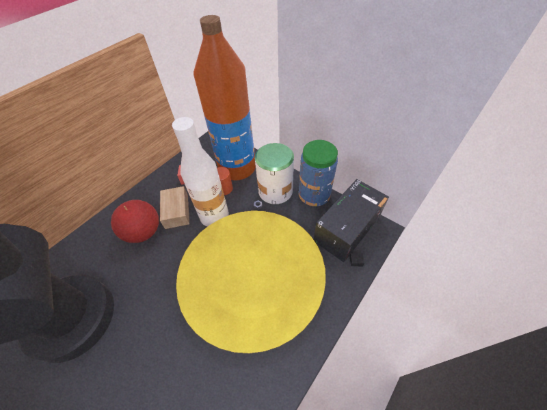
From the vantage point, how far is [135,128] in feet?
2.681

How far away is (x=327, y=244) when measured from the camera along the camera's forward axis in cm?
52.7

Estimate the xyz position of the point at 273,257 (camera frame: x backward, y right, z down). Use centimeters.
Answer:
(-53.2, 0.1, 9.7)

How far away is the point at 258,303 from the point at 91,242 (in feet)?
1.159

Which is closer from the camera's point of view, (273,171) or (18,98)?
(273,171)

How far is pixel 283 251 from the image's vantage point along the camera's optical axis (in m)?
0.539

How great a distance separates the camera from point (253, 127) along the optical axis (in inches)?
84.63

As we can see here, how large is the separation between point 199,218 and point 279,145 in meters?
0.221

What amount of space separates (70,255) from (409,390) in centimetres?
109.8

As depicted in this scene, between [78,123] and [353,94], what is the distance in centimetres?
69.7

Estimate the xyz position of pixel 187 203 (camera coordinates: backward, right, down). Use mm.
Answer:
(-601, -180, -2)

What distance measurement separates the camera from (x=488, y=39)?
53.5 cm

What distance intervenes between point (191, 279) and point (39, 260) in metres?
0.214

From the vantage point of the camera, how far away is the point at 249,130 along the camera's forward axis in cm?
57.7

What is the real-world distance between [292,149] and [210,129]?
59.0 cm

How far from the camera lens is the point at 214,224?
55.8cm

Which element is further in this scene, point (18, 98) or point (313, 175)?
point (18, 98)

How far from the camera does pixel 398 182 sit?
2.927 ft

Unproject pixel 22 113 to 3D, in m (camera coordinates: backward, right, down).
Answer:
(-0.593, -0.515, -0.188)

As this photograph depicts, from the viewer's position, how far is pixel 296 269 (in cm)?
51.6
